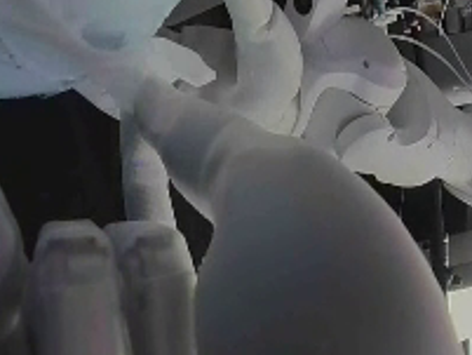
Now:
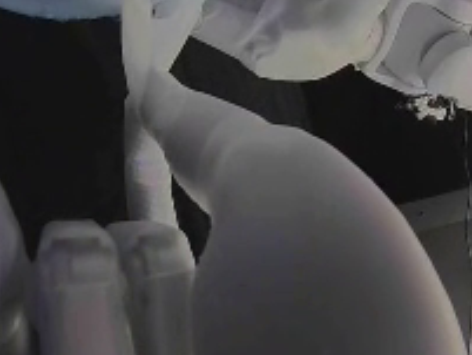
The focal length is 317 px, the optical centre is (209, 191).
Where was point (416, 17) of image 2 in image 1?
[330, 101]
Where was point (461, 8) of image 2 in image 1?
[376, 93]
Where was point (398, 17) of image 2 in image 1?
[310, 102]
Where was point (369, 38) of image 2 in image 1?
[283, 120]
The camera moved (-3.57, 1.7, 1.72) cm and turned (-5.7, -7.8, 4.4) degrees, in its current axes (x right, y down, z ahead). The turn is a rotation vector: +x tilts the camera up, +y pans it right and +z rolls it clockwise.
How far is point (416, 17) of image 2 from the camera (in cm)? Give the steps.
Match in image 1: (330, 101)
Lens distortion: too large to triangulate
Depth: about 19.7 cm
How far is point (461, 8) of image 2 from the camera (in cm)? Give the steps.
Match in image 1: (376, 93)
Lens distortion: too large to triangulate
Depth: about 17.2 cm
